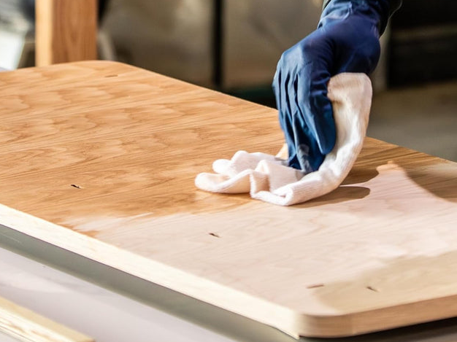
how far away is the wiping cloth from the camera in this shot
Answer in a sentence.
The photo places the wiping cloth at a depth of 1.88 m.
What's the range from the camera to the blue nitrile glove? Answer in a sentence.
From the viewpoint of this photo, the blue nitrile glove is 1.91 m away.
In terms of distance from the camera, does point (358, 7) exceed point (53, 41)? (yes/no)
No.
Compute the depth of point (331, 55) in camera coordinates. Answer in a sentence.
The distance from the camera to point (331, 55) is 1.92 m.
